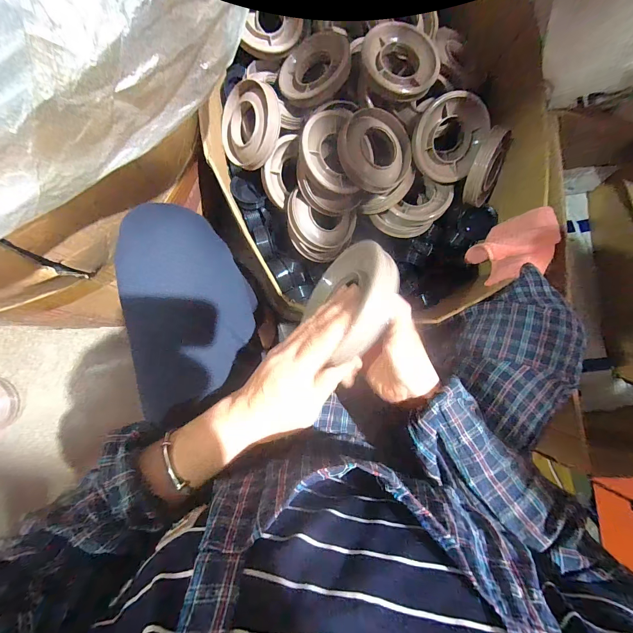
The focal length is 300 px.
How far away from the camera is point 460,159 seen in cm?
52.5

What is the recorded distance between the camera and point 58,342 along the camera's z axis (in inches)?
28.36

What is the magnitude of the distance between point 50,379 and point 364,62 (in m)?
0.930

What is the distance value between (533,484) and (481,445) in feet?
0.185

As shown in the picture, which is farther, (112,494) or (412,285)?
(412,285)

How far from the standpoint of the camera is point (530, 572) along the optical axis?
7.32 inches

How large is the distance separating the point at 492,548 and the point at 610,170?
39.86 inches

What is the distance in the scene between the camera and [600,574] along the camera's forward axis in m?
0.239

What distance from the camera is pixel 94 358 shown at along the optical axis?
0.733m

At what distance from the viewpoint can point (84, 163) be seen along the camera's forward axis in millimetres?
223

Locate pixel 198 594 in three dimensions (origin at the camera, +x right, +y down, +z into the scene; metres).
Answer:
(-0.061, 0.144, 0.158)

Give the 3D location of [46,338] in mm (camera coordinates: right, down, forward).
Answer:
(-635, 52, 718)

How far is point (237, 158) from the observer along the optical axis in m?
0.542

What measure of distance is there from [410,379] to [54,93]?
332 mm

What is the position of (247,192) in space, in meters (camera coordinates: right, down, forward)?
(-0.129, -0.232, 0.569)

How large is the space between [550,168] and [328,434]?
52.8 centimetres

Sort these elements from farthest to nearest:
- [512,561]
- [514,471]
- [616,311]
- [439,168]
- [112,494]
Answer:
[616,311]
[439,168]
[514,471]
[112,494]
[512,561]

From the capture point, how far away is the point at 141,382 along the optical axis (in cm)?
33.9

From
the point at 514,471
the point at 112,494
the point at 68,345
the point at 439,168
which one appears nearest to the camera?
the point at 112,494

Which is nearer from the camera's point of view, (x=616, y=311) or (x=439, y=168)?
(x=439, y=168)

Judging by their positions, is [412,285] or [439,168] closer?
[439,168]

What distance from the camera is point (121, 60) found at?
0.187 m

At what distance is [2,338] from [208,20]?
34.21 inches
